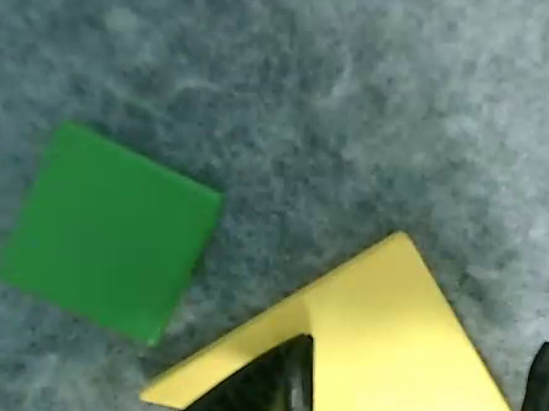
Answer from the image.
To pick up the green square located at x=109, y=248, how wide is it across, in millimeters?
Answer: I'd put it at 35 mm.
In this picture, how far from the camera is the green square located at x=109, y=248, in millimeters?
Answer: 115 mm or so.
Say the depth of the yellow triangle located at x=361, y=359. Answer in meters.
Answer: The depth is 0.123 m.
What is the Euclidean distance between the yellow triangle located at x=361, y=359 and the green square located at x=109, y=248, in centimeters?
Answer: approx 5.8 cm
